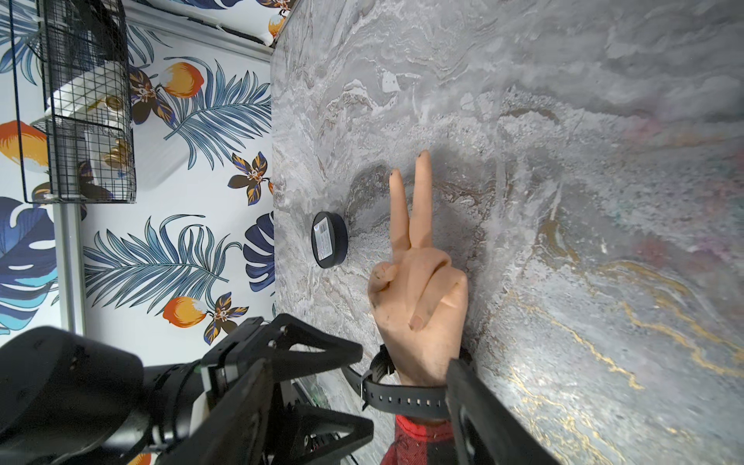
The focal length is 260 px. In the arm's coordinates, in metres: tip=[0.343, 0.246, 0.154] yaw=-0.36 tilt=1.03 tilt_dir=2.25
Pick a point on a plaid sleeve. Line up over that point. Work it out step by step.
Plaid sleeve: pixel (424, 444)
Going straight down, the gripper lands at: (537, 307)
Error right in the image ≈ -0.050 m
Error up in the image ≈ -0.098 m
Image right, in the arm's axes = (cos(yaw), sin(yaw)) = (cos(-0.36), sin(-0.36)) = (0.936, -0.352)
Image up, in the arm's axes = (-sin(yaw), cos(yaw)) = (0.352, 0.936)
Move = error right * image right + error up * image up = -0.050 * (0.936, -0.352) + (-0.098) * (0.352, 0.936) = (-0.081, -0.074) m
Goal = tip + move = (0.343, 0.246) + (-0.081, -0.074) = (0.262, 0.172) m
Length of the move = sqrt((-0.081)^2 + (-0.074)^2) = 0.110 m
Lined up before moving (within 0.02 m)? 0.110 >= 0.02, so no
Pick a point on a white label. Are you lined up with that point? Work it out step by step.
White label: pixel (321, 228)
Going straight down, the gripper lands at: (537, 307)
Error right in the image ≈ -0.284 m
Error up in the image ≈ 0.046 m
Image right, in the arm's axes = (cos(yaw), sin(yaw)) = (cos(-0.36), sin(-0.36)) = (0.936, -0.352)
Image up, in the arm's axes = (-sin(yaw), cos(yaw)) = (0.352, 0.936)
Move = error right * image right + error up * image up = -0.284 * (0.936, -0.352) + 0.046 * (0.352, 0.936) = (-0.250, 0.143) m
Goal = tip + move = (0.343, 0.246) + (-0.250, 0.143) = (0.093, 0.389) m
Length of the move = sqrt((-0.250)^2 + 0.143^2) = 0.288 m
Lined up (within 0.02 m)? 0.288 >= 0.02, so no
